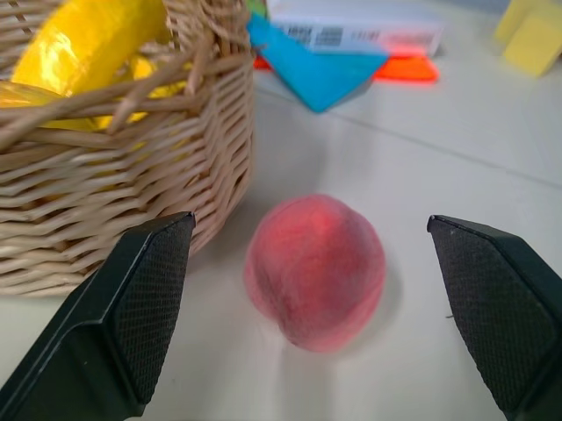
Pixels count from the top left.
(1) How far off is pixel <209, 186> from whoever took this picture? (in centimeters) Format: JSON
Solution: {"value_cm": 15}
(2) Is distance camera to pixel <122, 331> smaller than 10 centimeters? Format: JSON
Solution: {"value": true}
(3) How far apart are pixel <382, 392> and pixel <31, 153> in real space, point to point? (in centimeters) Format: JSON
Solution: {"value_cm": 15}
